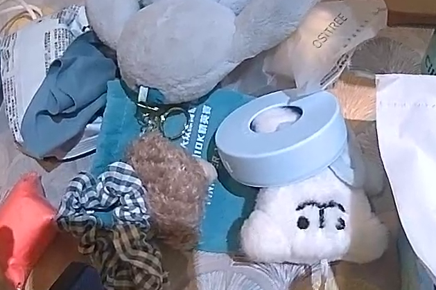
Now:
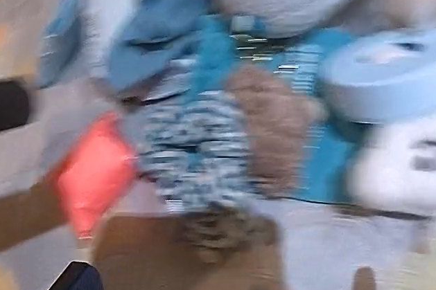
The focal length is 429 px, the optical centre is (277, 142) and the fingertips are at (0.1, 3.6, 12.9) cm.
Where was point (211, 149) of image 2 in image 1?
[119, 213]
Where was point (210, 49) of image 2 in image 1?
[116, 114]
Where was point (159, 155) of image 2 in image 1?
[76, 218]
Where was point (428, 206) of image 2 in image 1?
[310, 258]
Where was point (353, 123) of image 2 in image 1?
[244, 185]
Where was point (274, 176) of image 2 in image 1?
[176, 234]
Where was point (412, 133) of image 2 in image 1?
[293, 196]
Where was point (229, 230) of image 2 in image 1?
[142, 282]
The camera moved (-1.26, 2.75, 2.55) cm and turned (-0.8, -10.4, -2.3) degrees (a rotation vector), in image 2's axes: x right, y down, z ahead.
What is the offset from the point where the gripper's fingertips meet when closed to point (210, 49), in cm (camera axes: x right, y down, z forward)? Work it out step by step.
Same point in image 1: (116, 114)
Lens distortion: small
With the camera's turn undone = (116, 114) rotated by (0.8, 10.4, 2.3) degrees = (201, 105)
Disparity in y = 105 - 49 = 56 px
Pixels from centre = 105 - 142 = -37 px
Depth = (focal length * move down - pixels from centre * move ahead) / disparity = (429 * 2.75 - (-37) * 2.55) / 56 = (1179.75 - (-94.35)) / 56 = 1274.1 / 56 = 22.8 cm
Right of the camera ≈ -3.7 cm
Down from the camera ≈ -5.1 cm
From the fingertips = (right, down, depth) - fingertips = (-3.7, -5.1, 22.8) - (0.1, 3.6, 12.9) = (-3.8, -8.7, 9.9) cm
If I closed now, would that point be between the fingertips? no
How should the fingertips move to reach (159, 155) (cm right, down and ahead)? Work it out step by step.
Same point in image 1: (76, 218)
Lens distortion: too large to triangulate
Estimated depth ≈ 19.3 cm
Right of the camera = (x - centre x) * depth / focal length = (159 - 277) * 19.3 / 429 = -5.3 cm
Down from the camera = (y - centre y) * depth / focal length = (155 - 142) * 19.3 / 429 = 0.6 cm
From the fingertips = (right, down, depth) - fingertips = (-5.3, 0.6, 19.3) - (0.1, 3.6, 12.9) = (-5.4, -3.0, 6.4) cm
If I closed now, would that point be between the fingertips? no
